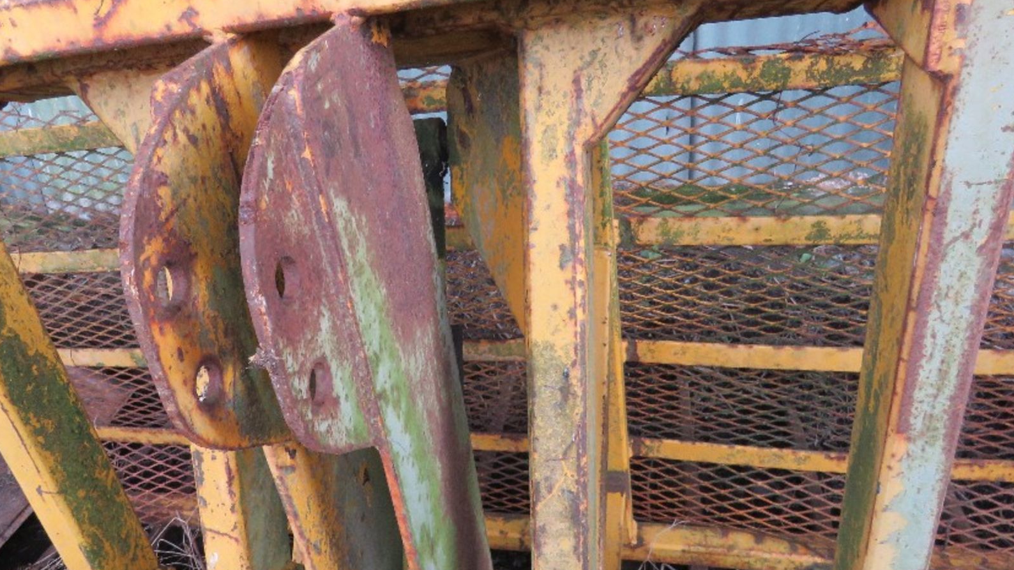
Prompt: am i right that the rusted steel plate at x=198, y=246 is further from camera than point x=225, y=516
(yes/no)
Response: no

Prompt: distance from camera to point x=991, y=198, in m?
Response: Point x=991, y=198 sits about 0.917 m away.

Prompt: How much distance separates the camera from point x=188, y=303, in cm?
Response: I'd say 93.0 cm.

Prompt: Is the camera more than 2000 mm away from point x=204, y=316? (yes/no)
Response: no

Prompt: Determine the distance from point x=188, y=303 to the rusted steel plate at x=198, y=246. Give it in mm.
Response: Estimated: 57 mm.

